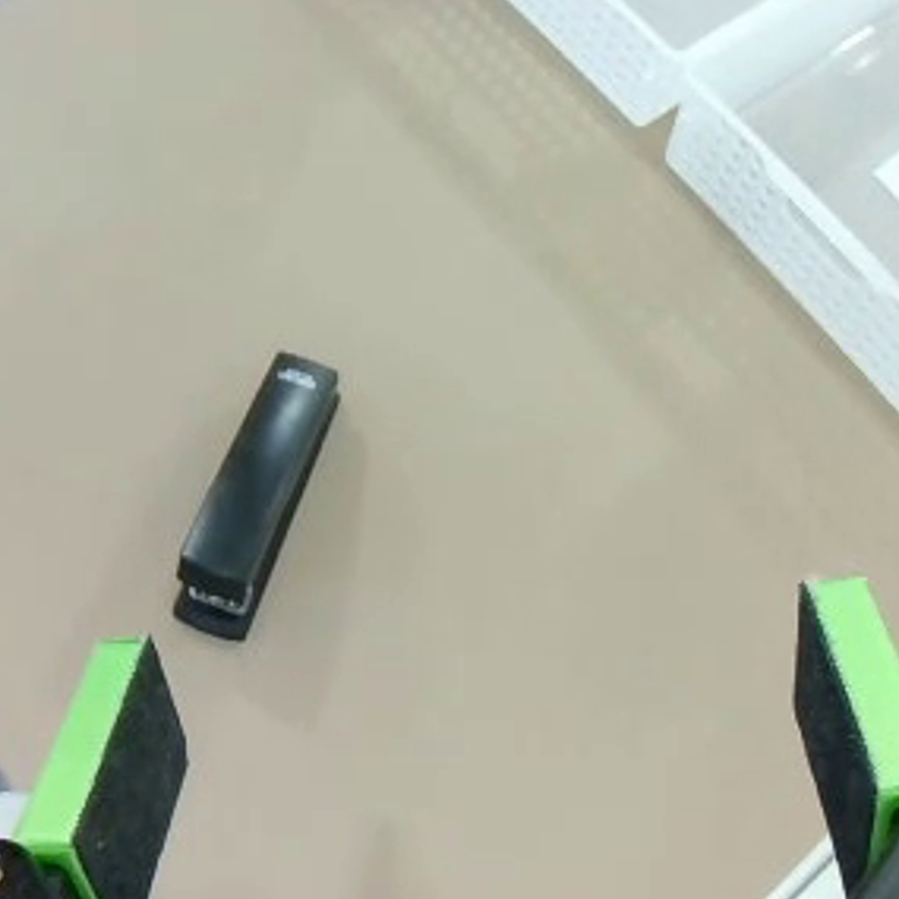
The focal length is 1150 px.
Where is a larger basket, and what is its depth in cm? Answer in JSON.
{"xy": [834, 304], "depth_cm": 53.2}
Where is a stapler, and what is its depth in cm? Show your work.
Location: (263, 493)
Opposite edges: (200, 628), (306, 361)
Span in pixels = sqrt((306 - 200)^2 + (628 - 361)^2) = 287 px
Real span: about 11.9 cm
Depth = focal length * real span / span in pixels = 1150 * 11.9 / 287 = 47.7 cm
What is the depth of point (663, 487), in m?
0.51
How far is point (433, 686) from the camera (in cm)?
46.2
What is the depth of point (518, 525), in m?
0.50
